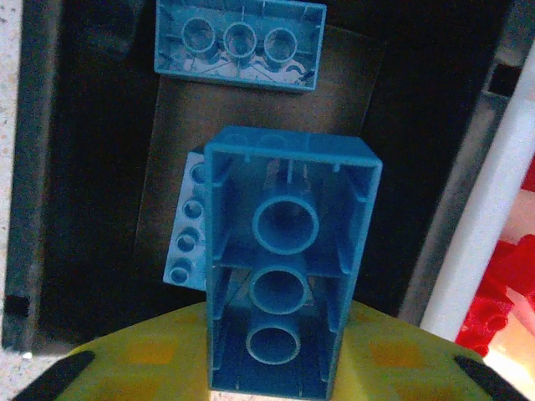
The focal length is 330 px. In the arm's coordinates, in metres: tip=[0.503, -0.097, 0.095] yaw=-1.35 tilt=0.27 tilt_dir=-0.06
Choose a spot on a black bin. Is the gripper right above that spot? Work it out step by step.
Black bin: at (93, 167)
Going straight down, the gripper lands at: (271, 319)
Offset right in the image ≈ -0.057 m
Offset up in the image ≈ 0.042 m
Image right, in the arm's axes = (cos(yaw), sin(yaw)) = (cos(-1.35), sin(-1.35)) = (0.219, -0.976)
Image up, in the arm's axes = (-sin(yaw), cos(yaw)) = (0.976, 0.219)
Move = offset right * image right + offset up * image up = -0.057 * (0.219, -0.976) + 0.042 * (0.976, 0.219) = (0.029, 0.065) m
Target = tip + move = (0.503, -0.097) + (0.029, 0.065) = (0.532, -0.032) m
Distance to move = sqrt(0.029^2 + 0.065^2) = 0.071 m
Lined up (within 0.02 m)? 0.071 >= 0.02, so no
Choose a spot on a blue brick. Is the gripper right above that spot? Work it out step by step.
Blue brick: at (288, 285)
Going straight down, the gripper lands at: (271, 319)
Offset right in the image ≈ 0.003 m
Offset up in the image ≈ 0.018 m
Image right, in the arm's axes = (cos(yaw), sin(yaw)) = (cos(-1.35), sin(-1.35)) = (0.219, -0.976)
Image up, in the arm's axes = (-sin(yaw), cos(yaw)) = (0.976, 0.219)
Move = offset right * image right + offset up * image up = 0.003 * (0.219, -0.976) + 0.018 * (0.976, 0.219) = (0.018, 0.001) m
Target = tip + move = (0.503, -0.097) + (0.018, 0.001) = (0.521, -0.096) m
Distance to move = sqrt(0.018^2 + 0.001^2) = 0.018 m
Lined up (within 0.02 m)? 0.018 < 0.02, so yes
